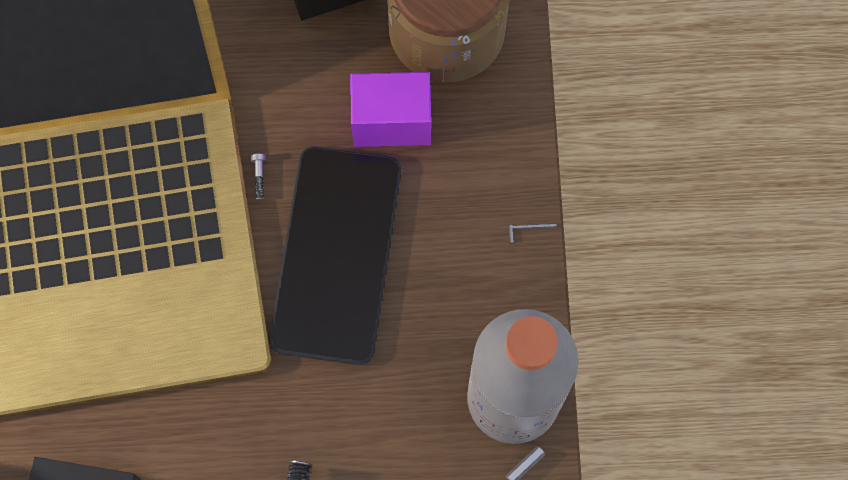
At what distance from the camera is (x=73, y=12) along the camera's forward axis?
42.52 inches

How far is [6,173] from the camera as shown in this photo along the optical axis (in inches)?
45.93

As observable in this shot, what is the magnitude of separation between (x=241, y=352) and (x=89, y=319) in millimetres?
110

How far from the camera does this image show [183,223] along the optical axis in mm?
1157

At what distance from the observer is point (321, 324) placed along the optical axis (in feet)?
3.748

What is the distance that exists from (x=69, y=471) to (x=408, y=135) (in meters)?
0.333

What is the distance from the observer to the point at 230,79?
1200 mm

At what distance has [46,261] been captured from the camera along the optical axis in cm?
114.9

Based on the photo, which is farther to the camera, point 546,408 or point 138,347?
point 138,347

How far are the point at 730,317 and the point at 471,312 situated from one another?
1.007 metres

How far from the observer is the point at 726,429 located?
2.054 metres

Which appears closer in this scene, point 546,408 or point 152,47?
point 546,408

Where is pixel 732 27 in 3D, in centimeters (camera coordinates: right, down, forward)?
(41.9, -28.9, 219.9)

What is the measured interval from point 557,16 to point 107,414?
1220 millimetres

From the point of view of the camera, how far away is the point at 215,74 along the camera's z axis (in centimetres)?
115.8

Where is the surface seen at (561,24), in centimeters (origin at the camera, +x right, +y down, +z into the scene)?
(18.7, -29.3, 220.0)
